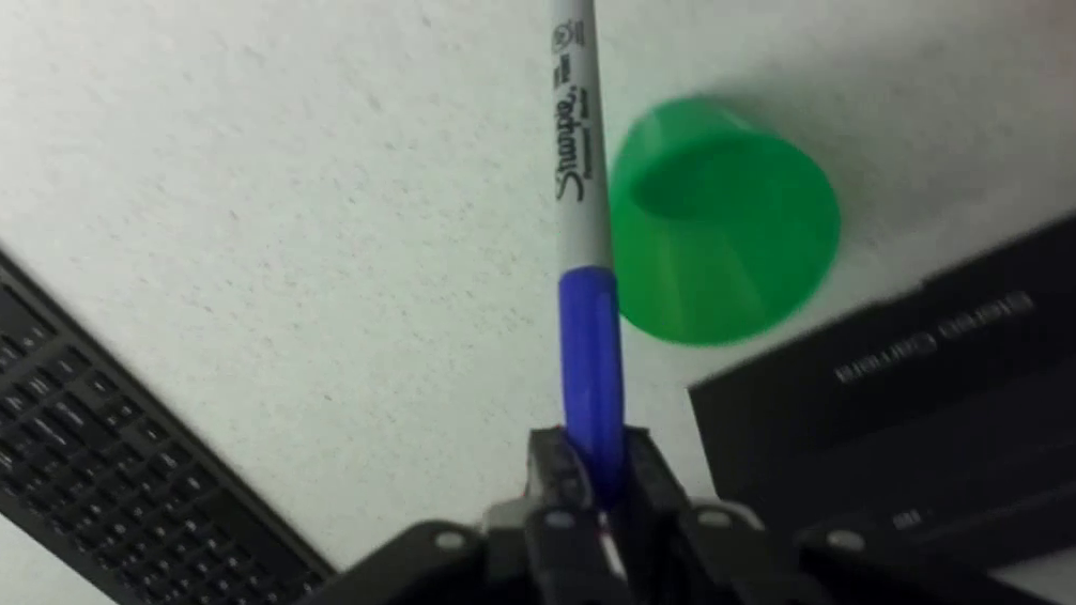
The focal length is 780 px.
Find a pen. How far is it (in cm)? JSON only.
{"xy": [589, 308], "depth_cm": 16.8}
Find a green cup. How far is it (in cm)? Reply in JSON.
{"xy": [722, 196], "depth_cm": 31.2}
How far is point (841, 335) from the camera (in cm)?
35.2
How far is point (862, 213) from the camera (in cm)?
33.0
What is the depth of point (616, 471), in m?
0.158
